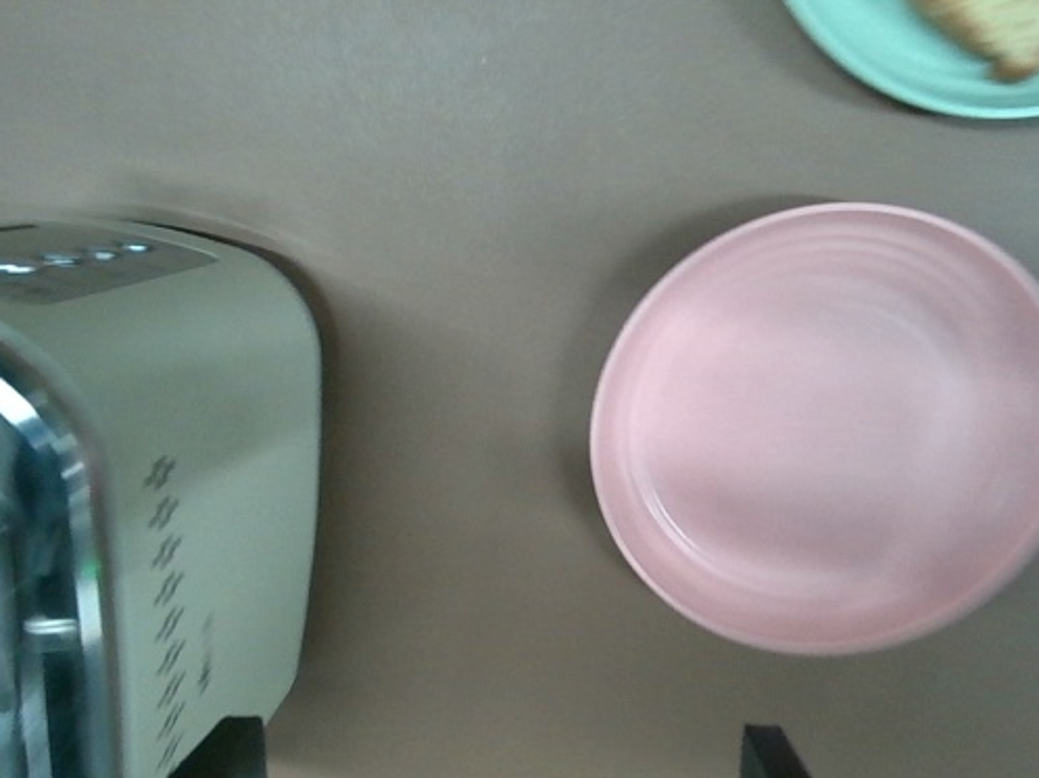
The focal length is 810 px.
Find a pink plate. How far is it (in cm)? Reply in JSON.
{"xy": [837, 426], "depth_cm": 36.0}
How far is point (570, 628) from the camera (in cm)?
41.1
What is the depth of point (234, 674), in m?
0.32
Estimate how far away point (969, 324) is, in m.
0.34
